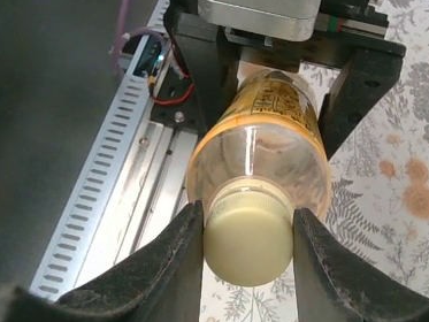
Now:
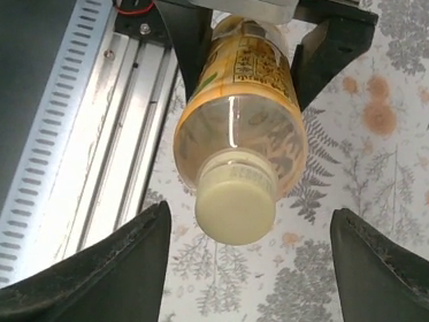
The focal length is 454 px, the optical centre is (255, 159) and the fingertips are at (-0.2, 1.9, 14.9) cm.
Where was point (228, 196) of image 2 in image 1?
[242, 224]
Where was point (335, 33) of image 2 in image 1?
[360, 65]
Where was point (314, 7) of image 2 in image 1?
[337, 39]
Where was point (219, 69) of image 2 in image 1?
[238, 106]
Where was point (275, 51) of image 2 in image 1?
[300, 94]
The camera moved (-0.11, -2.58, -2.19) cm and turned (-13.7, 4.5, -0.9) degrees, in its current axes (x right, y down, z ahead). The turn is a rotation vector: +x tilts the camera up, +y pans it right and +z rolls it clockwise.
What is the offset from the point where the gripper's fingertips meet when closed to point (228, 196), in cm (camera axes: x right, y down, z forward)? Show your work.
In image 1: (242, 224)
Lens distortion: small
With the camera's turn undone = (242, 224) rotated by (13.7, -4.5, 0.9) degrees = (206, 114)
Shift in y = 114 - 196 = -82 px
Pixels from centre = 114 - 159 = -45 px
Depth = (focal length × move down - pixels from centre × move ahead) / shift = (454 × (-2.58) - (-45) × (-2.19)) / (-82) = (-1171.32 - 98.55) / (-82) = -1269.87 / (-82) = 15.5 cm
Right of the camera = (x - centre x) × depth / focal length = (228 - 255) × 15.5 / 454 = -0.9 cm
Down from the camera = (y - centre y) × depth / focal length = (196 - 159) × 15.5 / 454 = 1.3 cm
From the fingertips = (right, down, depth) - fingertips = (-0.9, 1.3, 15.5) - (-0.2, 1.9, 14.9) = (-0.7, -0.6, 0.6) cm
If I closed now, would that point be between the fingertips? maybe
